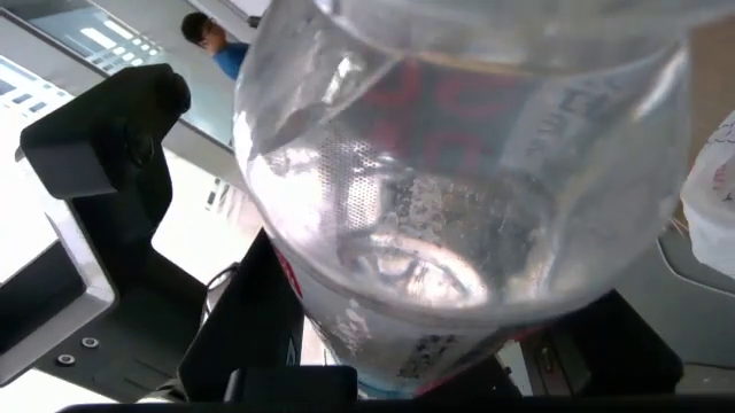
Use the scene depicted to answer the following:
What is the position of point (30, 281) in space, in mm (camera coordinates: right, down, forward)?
(-152, 35, 167)

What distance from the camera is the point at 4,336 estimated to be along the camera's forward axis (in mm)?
166

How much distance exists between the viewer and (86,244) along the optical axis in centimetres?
14.1

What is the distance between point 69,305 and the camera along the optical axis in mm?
163

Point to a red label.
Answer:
[461, 172]

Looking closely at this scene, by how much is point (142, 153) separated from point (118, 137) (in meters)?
0.011

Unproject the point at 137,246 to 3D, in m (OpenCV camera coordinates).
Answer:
(-0.102, 0.019, 0.166)

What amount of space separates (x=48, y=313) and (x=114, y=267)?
0.044 m

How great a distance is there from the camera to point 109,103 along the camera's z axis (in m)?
0.122

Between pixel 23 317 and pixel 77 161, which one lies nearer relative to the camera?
pixel 77 161

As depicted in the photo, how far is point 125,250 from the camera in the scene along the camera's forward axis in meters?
0.160

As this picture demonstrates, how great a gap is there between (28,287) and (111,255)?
51 mm

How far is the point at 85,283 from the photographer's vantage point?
0.158 m

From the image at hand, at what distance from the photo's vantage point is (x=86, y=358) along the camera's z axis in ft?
0.587

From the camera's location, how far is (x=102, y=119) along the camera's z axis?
113mm

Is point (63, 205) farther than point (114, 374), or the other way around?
point (114, 374)
